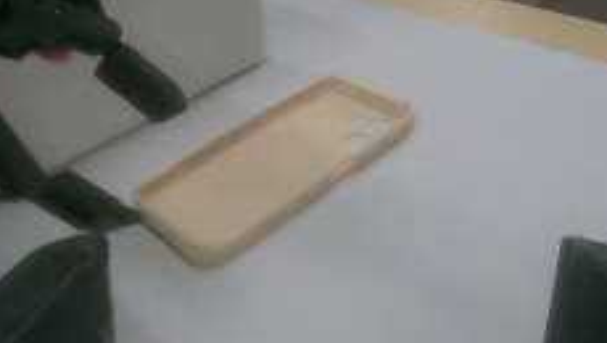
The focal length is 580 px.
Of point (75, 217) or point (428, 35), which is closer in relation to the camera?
point (75, 217)

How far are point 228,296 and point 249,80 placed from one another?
205 mm

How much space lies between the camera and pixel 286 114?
1.282 ft

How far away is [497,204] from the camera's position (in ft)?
0.99

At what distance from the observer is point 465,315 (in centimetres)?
25.1

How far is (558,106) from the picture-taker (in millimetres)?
365

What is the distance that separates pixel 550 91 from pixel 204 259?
0.25 metres

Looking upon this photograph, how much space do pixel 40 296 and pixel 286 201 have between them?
0.785 ft

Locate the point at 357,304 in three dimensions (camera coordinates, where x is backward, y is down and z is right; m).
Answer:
(-0.261, 0.062, 0.025)

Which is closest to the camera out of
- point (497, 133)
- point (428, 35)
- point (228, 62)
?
point (497, 133)

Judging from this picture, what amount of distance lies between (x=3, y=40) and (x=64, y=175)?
0.183 feet

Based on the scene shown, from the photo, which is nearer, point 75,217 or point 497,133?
point 75,217

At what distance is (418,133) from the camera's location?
0.36 metres

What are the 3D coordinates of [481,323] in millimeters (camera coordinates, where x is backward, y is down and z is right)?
(-247, 66, 77)

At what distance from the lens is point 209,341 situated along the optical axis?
253 millimetres

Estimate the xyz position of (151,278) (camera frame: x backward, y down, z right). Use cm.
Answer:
(-28.7, 5.5, -7.8)

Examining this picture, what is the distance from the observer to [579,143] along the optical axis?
13.20 inches

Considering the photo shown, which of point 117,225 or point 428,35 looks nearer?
point 117,225

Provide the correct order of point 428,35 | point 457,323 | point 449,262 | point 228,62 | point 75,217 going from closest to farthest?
1. point 75,217
2. point 457,323
3. point 449,262
4. point 228,62
5. point 428,35

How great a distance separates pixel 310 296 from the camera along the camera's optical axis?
10.55 inches

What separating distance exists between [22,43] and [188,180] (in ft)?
0.46

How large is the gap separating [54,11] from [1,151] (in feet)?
0.20

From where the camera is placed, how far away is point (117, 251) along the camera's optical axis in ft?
1.00
